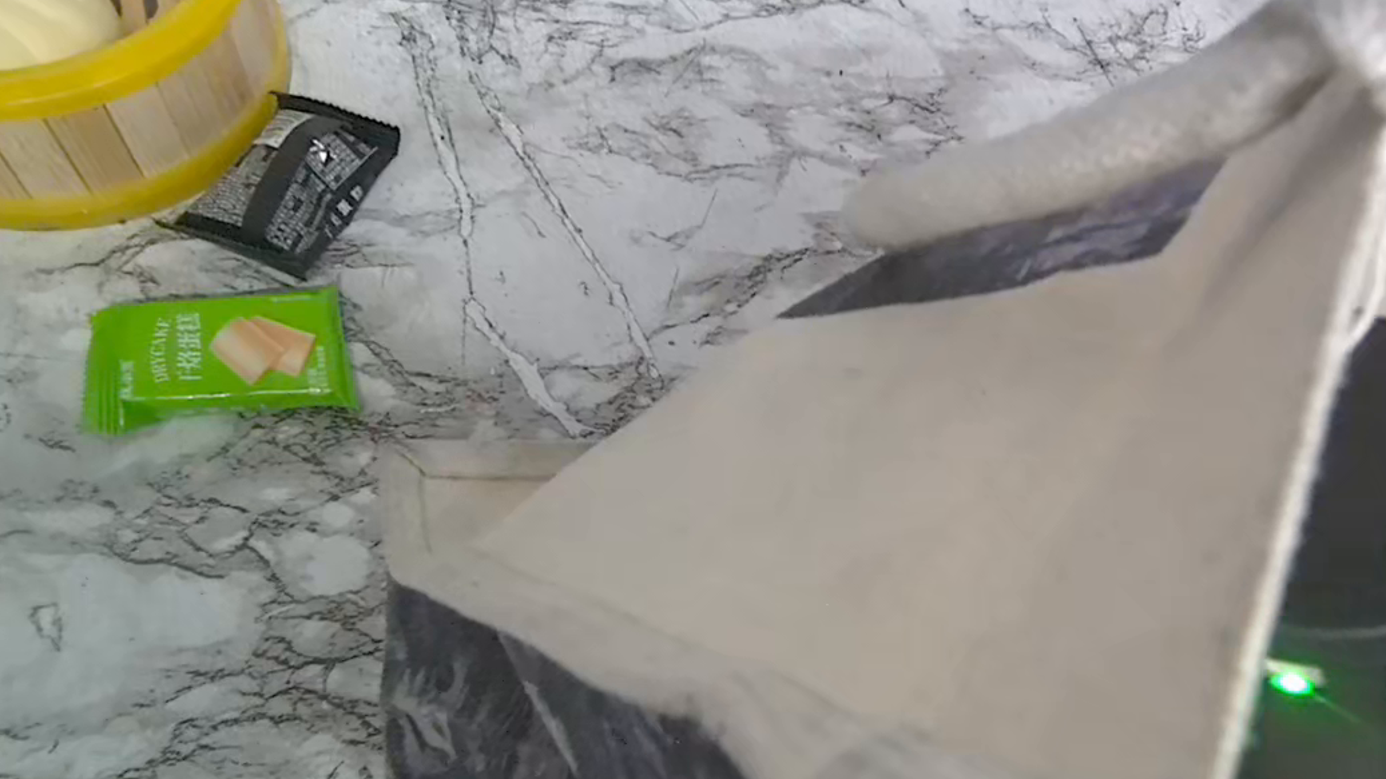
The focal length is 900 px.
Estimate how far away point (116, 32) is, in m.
0.315
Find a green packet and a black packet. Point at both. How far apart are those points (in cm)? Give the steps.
Green packet: pixel (235, 353), depth ~ 31.7 cm
Black packet: pixel (298, 181), depth ~ 34.4 cm
Offset across the image ~ 6.5 cm
Depth offset = 34.4 - 31.7 = 2.7 cm
Total distance = sqrt(offset across the image**2 + depth offset**2) = sqrt(6.5**2 + 2.7**2) = 7.0 cm
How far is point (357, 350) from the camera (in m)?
0.344
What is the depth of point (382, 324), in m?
0.351
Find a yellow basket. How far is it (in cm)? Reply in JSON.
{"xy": [84, 140], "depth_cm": 31.0}
